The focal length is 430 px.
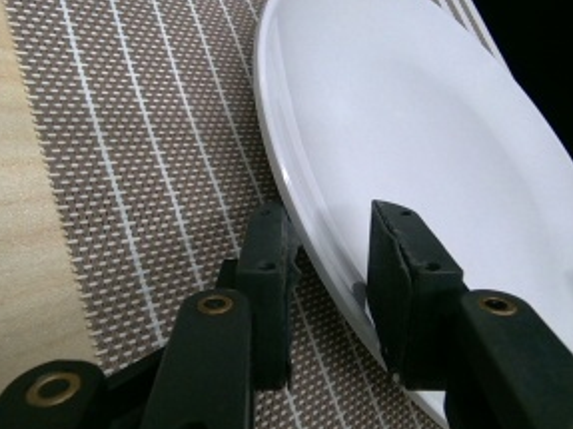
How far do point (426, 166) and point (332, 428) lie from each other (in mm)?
111

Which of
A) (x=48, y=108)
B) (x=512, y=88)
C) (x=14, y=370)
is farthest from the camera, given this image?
(x=512, y=88)

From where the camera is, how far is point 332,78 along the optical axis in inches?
6.23

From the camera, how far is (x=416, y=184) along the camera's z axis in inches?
6.60

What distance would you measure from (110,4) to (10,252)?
0.241ft

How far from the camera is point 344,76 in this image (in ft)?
0.540

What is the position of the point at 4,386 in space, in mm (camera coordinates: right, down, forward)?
(-48, 29, 74)

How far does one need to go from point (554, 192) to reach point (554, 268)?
4.5 cm

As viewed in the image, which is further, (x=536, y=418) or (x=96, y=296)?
(x=96, y=296)

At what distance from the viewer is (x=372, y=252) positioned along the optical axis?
93 millimetres

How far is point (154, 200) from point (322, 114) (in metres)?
0.065

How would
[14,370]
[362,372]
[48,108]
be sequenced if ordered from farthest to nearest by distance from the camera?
[362,372] > [48,108] > [14,370]

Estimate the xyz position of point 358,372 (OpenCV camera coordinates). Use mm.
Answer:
(20, 44, 119)

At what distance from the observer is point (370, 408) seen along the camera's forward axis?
0.116 meters

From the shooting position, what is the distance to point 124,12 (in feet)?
0.393

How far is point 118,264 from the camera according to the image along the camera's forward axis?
9.3 centimetres

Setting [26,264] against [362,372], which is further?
[362,372]

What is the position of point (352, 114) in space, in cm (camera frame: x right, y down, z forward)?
(2.4, -3.7, 16.0)

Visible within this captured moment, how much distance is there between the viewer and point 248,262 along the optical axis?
0.075 meters

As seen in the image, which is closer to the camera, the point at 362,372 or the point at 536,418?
the point at 536,418

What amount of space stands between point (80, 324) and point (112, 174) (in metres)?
0.034

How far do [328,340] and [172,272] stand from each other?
4.6cm

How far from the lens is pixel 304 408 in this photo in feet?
0.344
